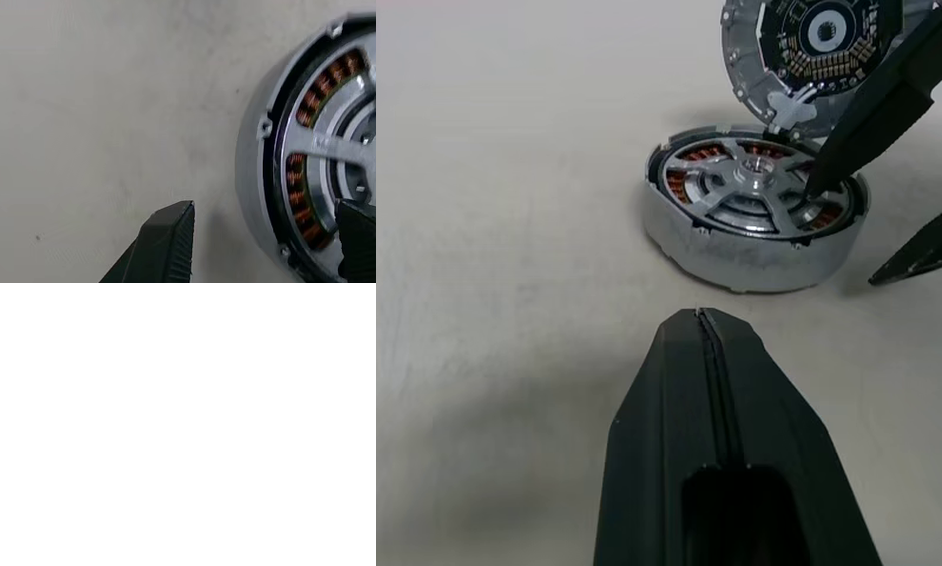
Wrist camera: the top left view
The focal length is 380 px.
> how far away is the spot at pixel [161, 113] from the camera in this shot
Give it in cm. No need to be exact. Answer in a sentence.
Along the camera's viewing axis, the spot at pixel [161, 113] is 13 cm out.
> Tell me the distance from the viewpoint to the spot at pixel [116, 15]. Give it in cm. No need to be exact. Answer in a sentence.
In camera coordinates, the spot at pixel [116, 15] has a depth of 13 cm.
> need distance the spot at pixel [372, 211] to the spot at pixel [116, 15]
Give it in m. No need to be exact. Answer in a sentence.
The estimated distance from the spot at pixel [116, 15] to the spot at pixel [372, 211] is 0.10 m.
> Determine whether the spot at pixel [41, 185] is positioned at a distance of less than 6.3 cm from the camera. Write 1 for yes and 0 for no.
0
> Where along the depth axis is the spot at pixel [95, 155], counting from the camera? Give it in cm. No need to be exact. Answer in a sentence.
The spot at pixel [95, 155] has a depth from the camera of 12 cm.
